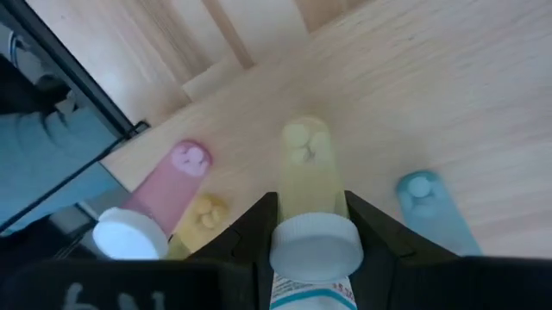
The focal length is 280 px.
**Would lining up on the pink bottle at pixel <134, 227> mean heading right?**
No.

